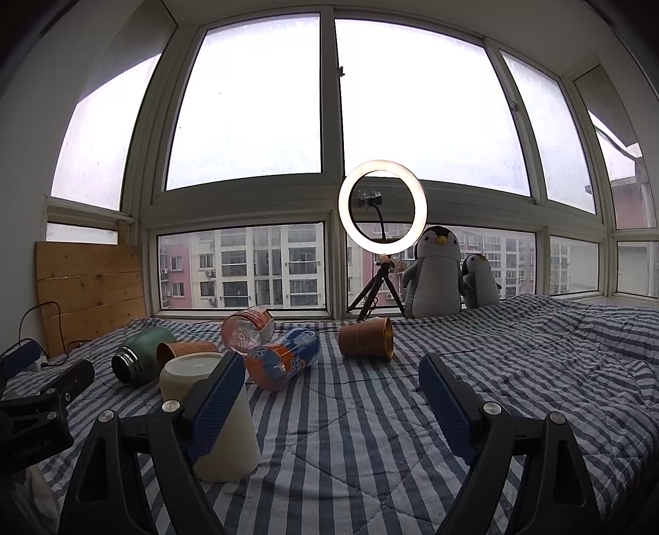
Q1. Estimate the camera's range to the spot at pixel (208, 475). Measure in inches.
A1. approximately 5.5 in

Q2. From where this photo was taken, how far away is the spot at pixel (486, 386) in inches?
A2. approximately 10.8 in

Q3. Determine whether the spot at pixel (277, 318) is positioned at a distance of less than 60 in from the camera. (Y/N)
A3. Y

